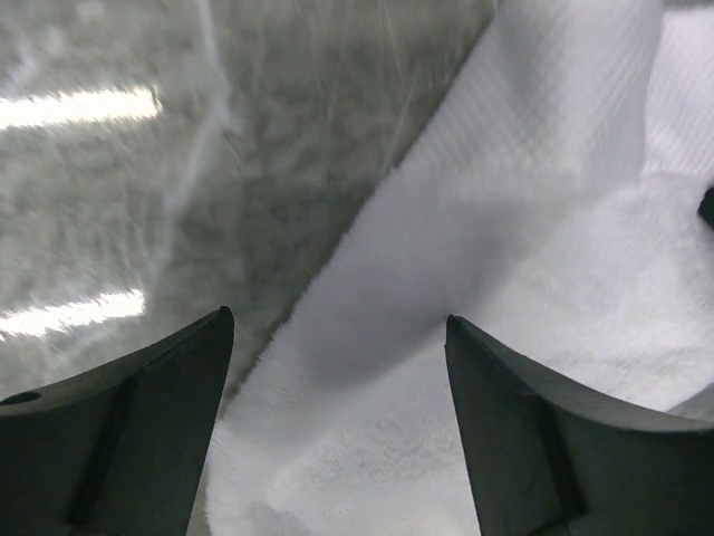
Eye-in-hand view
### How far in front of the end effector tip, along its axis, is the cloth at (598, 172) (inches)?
1.2 inches.

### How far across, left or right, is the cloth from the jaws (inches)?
Right by 3.2 inches.

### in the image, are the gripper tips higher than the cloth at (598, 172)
No.

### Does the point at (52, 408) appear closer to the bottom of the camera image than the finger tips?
Yes.

